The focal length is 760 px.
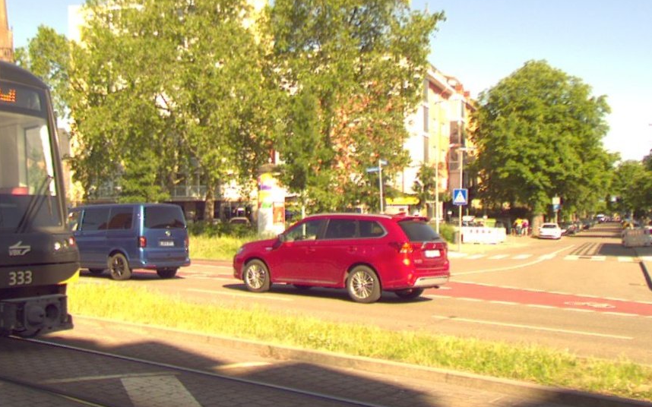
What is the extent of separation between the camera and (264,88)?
46.4 m

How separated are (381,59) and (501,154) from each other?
107ft

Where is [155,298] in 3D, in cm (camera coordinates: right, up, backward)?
(-245, -133, -1063)

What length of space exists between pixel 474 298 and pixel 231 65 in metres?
33.4

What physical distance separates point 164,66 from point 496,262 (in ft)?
97.3

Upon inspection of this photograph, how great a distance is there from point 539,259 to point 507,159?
44885 millimetres

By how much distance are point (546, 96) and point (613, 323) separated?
70.9 meters

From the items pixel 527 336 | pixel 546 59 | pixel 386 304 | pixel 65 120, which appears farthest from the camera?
pixel 546 59

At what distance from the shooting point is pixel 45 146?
9.49 meters

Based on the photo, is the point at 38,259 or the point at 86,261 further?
the point at 86,261

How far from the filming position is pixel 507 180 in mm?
76096

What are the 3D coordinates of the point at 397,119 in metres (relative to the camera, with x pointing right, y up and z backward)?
(4.18, 4.98, -47.50)

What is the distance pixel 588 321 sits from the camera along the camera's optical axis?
38.7 feet

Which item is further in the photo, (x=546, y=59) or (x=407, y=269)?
(x=546, y=59)

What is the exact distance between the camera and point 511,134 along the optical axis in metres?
74.3

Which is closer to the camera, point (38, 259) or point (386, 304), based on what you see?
point (38, 259)

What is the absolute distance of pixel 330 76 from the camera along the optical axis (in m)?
41.6

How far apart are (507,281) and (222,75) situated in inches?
1169

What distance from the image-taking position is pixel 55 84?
8748mm

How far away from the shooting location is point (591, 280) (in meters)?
20.9

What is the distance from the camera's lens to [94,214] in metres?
8.77

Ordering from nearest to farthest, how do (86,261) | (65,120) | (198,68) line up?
1. (86,261)
2. (65,120)
3. (198,68)

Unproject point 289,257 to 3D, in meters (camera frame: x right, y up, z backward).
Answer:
(-0.78, -1.07, -15.42)
